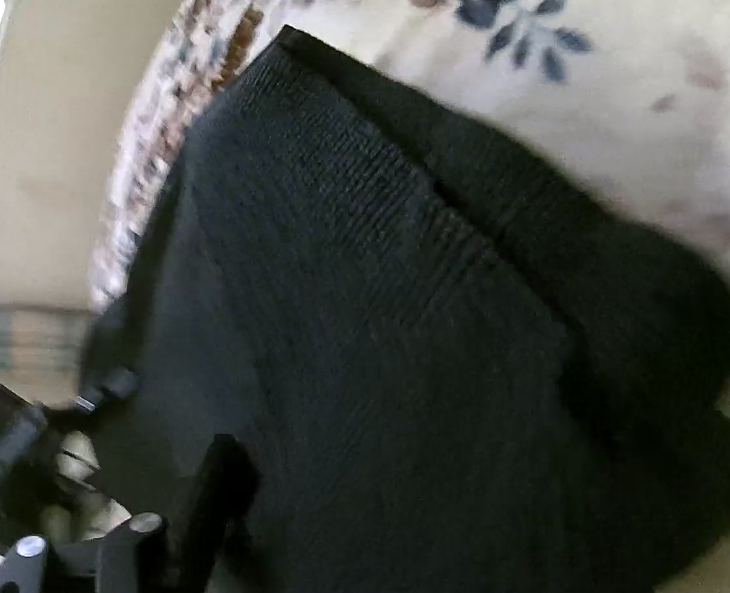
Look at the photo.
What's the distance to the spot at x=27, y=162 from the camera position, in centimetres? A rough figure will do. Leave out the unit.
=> 85
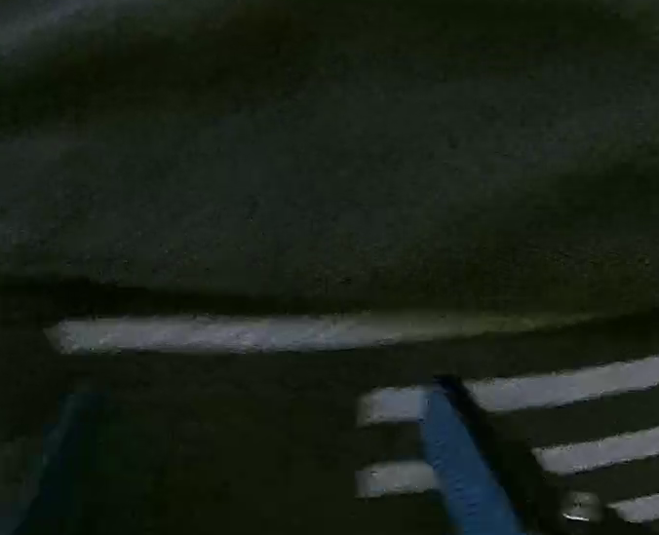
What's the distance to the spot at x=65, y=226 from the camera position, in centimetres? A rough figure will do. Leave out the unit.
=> 12
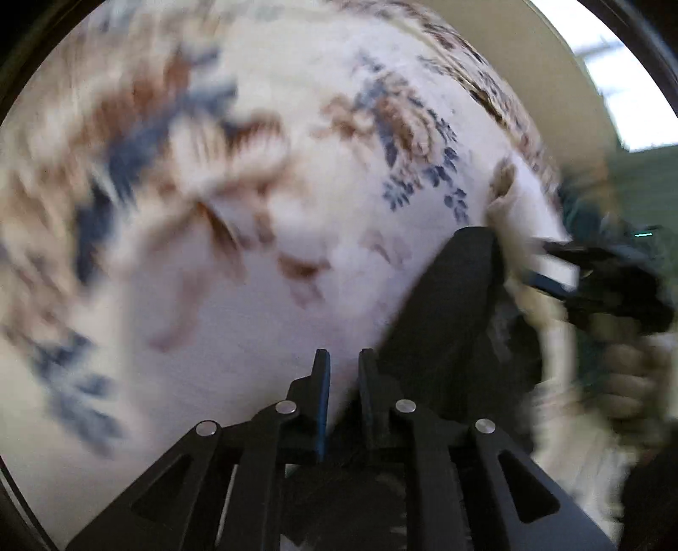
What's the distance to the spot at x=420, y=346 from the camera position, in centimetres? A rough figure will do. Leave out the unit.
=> 19
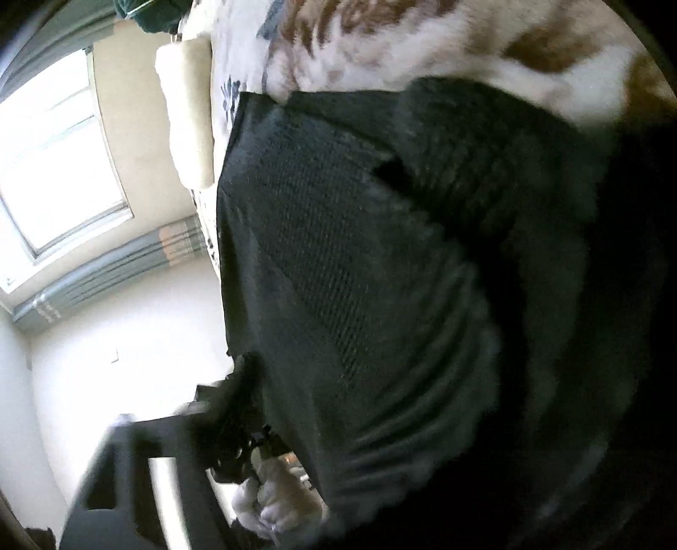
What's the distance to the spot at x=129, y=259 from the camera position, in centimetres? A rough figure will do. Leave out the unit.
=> 150
